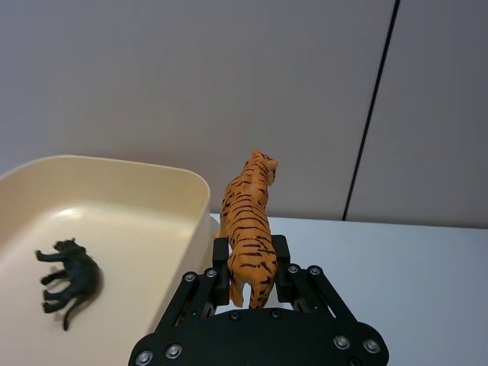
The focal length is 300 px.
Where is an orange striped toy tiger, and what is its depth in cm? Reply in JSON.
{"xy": [248, 220], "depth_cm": 16.0}
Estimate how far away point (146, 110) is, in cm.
32.4
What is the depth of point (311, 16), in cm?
25.0
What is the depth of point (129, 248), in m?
0.357
